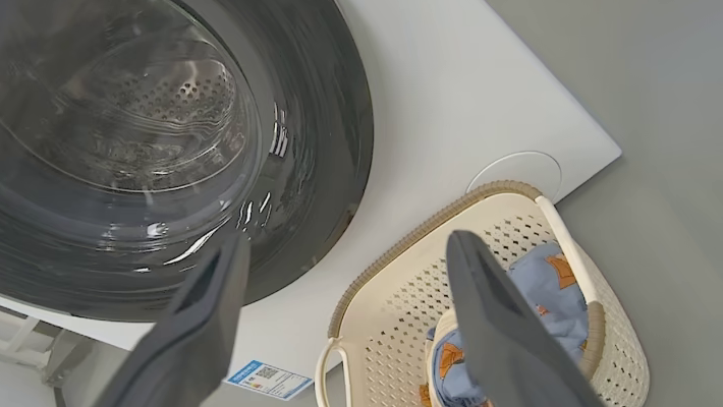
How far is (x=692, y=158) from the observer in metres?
0.504

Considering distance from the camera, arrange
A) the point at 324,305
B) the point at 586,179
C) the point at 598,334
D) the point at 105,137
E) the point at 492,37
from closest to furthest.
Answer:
the point at 598,334 → the point at 492,37 → the point at 105,137 → the point at 586,179 → the point at 324,305

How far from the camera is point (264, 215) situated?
1.574 feet

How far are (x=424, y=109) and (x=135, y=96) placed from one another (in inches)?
10.54

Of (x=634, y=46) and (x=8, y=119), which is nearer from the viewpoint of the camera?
(x=8, y=119)

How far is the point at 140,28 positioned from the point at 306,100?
0.154 metres

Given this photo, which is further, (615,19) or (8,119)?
(615,19)

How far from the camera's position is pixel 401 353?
61.4 cm

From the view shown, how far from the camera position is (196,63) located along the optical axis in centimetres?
43.0

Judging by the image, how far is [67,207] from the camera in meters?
0.500

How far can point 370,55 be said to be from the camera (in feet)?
1.366

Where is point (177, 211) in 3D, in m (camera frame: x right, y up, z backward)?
(-0.195, -0.009, -0.526)

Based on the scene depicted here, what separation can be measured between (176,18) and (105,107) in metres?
0.127

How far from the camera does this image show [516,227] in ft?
1.709

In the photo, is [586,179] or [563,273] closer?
[563,273]

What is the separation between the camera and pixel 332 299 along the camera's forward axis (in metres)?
0.618

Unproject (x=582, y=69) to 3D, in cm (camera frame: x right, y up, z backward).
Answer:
(28.7, 17.4, -65.9)

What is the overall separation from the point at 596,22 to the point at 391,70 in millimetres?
403

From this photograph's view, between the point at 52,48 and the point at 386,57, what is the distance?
0.282 metres

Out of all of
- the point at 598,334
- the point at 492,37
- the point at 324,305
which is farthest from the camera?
the point at 324,305

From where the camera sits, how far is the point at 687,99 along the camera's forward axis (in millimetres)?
534

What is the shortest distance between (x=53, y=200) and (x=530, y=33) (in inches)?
26.89

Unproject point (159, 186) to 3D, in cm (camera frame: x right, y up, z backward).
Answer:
(-21.2, 1.7, -51.7)
